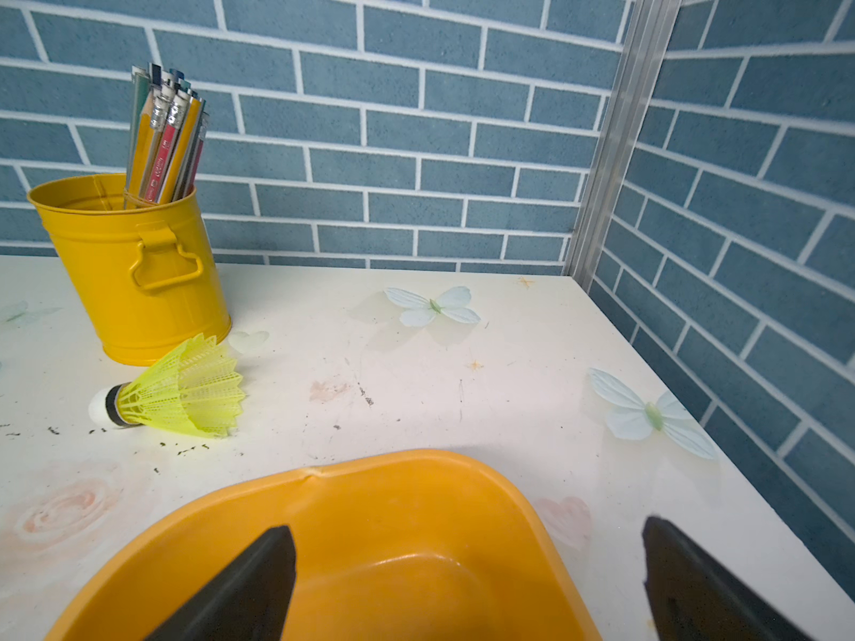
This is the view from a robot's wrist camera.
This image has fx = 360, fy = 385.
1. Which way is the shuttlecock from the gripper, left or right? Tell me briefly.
Pretty sure it's left.
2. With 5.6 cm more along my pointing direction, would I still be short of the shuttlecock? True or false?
true
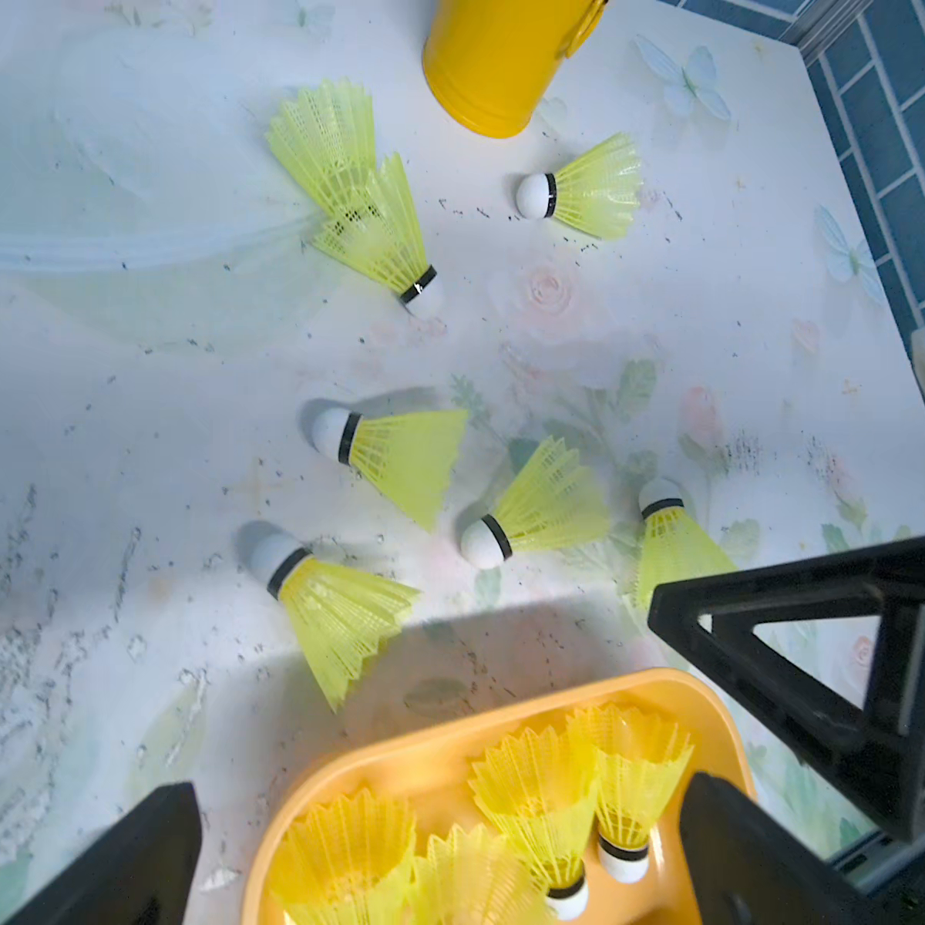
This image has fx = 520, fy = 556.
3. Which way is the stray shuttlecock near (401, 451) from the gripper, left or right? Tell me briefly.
Pretty sure it's left.
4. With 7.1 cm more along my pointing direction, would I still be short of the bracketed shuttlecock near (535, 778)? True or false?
true
